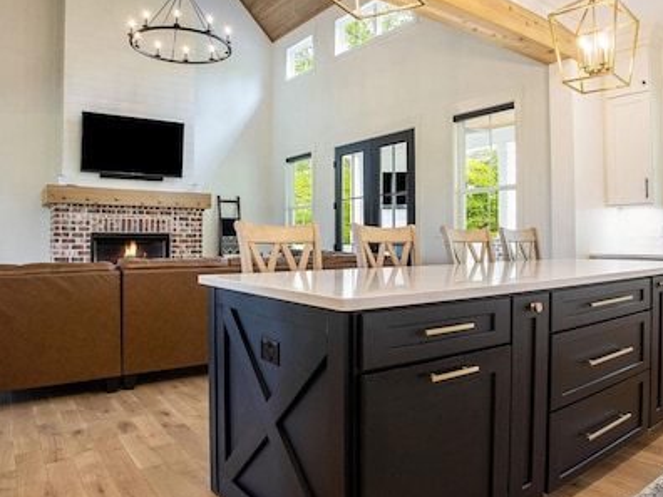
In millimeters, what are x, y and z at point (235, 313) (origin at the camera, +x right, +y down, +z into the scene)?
(-335, 232, 1899)

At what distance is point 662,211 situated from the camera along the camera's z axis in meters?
4.57

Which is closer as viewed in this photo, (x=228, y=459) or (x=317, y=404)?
(x=317, y=404)

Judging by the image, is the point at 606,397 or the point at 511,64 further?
the point at 511,64

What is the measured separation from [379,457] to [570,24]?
4701 mm

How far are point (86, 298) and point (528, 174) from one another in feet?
12.8

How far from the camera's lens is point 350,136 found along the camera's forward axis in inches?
282

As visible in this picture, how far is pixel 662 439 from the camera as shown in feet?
8.17

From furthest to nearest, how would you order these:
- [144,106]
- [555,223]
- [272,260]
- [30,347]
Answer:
[144,106] → [555,223] → [30,347] → [272,260]

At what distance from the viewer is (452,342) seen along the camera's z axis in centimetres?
151

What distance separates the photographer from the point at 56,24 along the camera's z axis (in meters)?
7.44

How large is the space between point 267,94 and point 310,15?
5.32 feet

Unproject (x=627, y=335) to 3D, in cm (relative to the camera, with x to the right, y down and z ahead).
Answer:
(133, 39, 220)

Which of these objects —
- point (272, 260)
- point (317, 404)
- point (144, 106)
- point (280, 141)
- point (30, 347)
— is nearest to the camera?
point (317, 404)

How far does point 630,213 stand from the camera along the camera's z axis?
4.75 meters

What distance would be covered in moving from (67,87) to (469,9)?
545cm

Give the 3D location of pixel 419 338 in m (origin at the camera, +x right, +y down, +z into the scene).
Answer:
(0.25, 0.25, 1.44)

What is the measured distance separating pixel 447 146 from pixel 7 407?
4.53m

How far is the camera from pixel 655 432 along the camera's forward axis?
2.58 meters

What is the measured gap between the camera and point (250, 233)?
2349mm

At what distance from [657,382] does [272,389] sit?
1975mm

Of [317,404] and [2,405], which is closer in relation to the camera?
[317,404]

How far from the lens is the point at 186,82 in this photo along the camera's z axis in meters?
7.77
